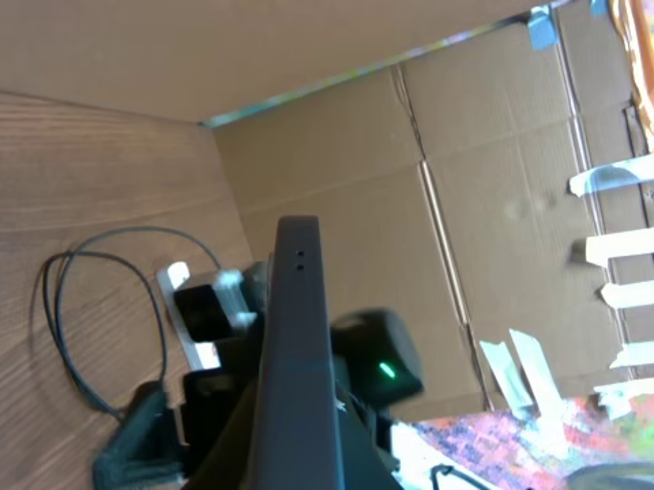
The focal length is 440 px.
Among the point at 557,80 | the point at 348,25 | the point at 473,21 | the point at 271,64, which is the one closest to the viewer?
the point at 348,25

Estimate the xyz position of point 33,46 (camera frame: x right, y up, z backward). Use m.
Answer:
(-0.284, 0.192, -0.410)

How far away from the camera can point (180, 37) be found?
0.501m

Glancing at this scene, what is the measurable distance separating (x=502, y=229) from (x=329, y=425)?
98.2cm

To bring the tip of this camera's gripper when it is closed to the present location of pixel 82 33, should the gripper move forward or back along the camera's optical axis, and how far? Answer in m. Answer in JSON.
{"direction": "forward", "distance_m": 0.324}

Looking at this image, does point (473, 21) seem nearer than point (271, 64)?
No

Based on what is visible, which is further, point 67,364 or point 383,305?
point 383,305

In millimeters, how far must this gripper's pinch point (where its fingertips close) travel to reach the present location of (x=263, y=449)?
31

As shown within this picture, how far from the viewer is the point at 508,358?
102.0 cm

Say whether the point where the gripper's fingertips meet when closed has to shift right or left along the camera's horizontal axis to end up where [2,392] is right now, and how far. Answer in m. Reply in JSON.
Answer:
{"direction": "left", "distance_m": 0.293}

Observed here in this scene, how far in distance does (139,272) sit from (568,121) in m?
0.866

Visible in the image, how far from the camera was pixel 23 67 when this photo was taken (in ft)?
1.443

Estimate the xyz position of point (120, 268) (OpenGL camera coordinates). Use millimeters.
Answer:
(-283, -33, -591)

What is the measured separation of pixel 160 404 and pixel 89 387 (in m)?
0.249

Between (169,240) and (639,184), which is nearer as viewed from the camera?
(169,240)

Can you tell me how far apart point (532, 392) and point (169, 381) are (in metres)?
0.809

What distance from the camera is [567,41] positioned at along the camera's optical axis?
895mm

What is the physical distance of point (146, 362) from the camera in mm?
594

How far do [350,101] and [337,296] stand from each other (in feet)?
1.456

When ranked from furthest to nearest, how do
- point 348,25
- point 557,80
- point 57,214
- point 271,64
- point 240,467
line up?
point 557,80 > point 271,64 > point 348,25 > point 57,214 > point 240,467

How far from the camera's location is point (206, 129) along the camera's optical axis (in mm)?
998

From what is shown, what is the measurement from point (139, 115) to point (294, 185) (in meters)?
0.384

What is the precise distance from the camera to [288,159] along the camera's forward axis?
3.318ft

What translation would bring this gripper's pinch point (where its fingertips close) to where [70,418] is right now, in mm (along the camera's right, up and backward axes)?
(-266, -150, -356)

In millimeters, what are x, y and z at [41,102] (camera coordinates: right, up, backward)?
(-355, 177, -528)

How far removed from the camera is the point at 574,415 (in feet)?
3.346

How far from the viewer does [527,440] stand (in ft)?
3.431
